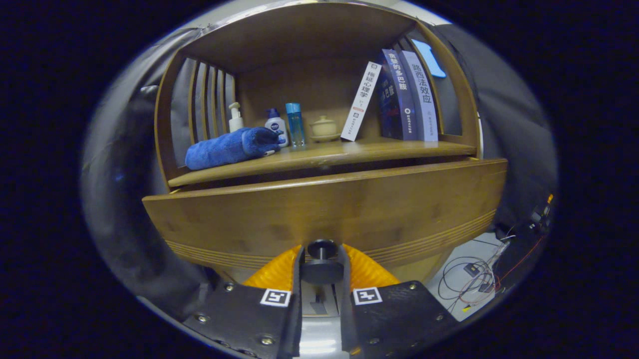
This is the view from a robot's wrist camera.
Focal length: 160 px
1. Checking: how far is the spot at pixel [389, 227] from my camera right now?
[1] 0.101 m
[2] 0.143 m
[2] 0.143 m
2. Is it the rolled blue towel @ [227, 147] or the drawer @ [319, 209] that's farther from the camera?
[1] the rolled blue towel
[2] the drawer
[1] the rolled blue towel
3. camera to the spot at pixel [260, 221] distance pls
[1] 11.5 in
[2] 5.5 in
[2] 5.5 in
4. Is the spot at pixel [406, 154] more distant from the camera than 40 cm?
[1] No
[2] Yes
[1] No
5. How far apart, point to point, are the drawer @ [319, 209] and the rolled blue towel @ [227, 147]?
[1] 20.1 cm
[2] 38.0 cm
[1] 20.1 cm
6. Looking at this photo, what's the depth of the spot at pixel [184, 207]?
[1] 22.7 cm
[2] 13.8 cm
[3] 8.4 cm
[2] 13.8 cm
